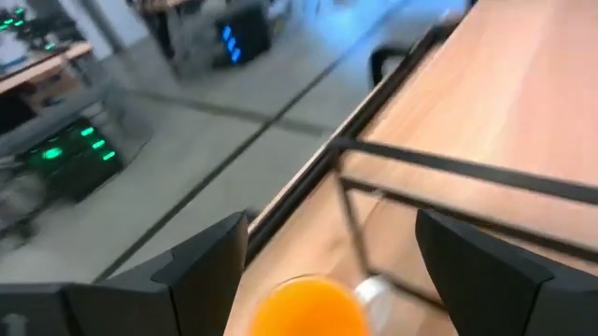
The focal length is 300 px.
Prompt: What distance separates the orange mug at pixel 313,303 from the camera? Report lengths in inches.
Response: 8.6in.

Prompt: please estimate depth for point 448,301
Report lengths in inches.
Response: 3.4in, roughly.

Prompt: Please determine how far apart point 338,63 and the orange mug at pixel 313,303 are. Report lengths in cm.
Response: I'd say 281.0cm.

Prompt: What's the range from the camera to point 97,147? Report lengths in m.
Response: Estimated at 2.220m.

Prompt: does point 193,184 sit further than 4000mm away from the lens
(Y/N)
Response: N.

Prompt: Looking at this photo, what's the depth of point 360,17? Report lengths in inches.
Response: Maybe 141.1in.

